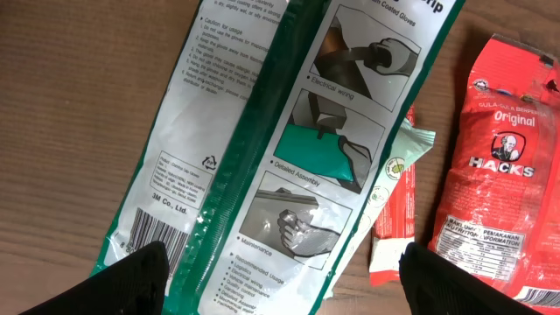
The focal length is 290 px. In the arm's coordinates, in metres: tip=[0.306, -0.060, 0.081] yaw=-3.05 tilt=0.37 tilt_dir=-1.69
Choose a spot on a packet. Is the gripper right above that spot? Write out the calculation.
Packet: pixel (246, 154)
Spot straight below the gripper: (271, 209)
Error right in the image ≈ -0.013 m
Error up in the image ≈ 0.030 m
Image right, in the arm's axes = (cos(yaw), sin(yaw)) = (cos(-3.05), sin(-3.05)) = (-0.996, -0.091)
Image up, in the arm's axes = (-sin(yaw), cos(yaw)) = (0.091, -0.996)
Move = error right × image right + error up × image up = -0.013 × (-0.996, -0.091) + 0.030 × (0.091, -0.996) = (0.016, -0.029) m
Target = tip + move = (0.306, -0.060) + (0.016, -0.029) = (0.322, -0.089) m
Distance to move = √(0.016² + (-0.029)²) = 0.033 m
Lined up (within 0.02 m)? 0.033 ≥ 0.02, so no
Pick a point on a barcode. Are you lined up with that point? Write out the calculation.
Barcode: pixel (150, 230)
Spot straight below the gripper: (271, 209)
Error right in the image ≈ -0.070 m
Error up in the image ≈ -0.017 m
Image right, in the arm's axes = (cos(yaw), sin(yaw)) = (cos(-3.05), sin(-3.05)) = (-0.996, -0.091)
Image up, in the arm's axes = (-sin(yaw), cos(yaw)) = (0.091, -0.996)
Move = error right × image right + error up × image up = -0.070 × (-0.996, -0.091) + (-0.017) × (0.091, -0.996) = (0.068, 0.023) m
Target = tip + move = (0.306, -0.060) + (0.068, 0.023) = (0.374, -0.037) m
Distance to move = √(0.068² + 0.023²) = 0.072 m
Lined up (within 0.02 m)? 0.072 ≥ 0.02, so no
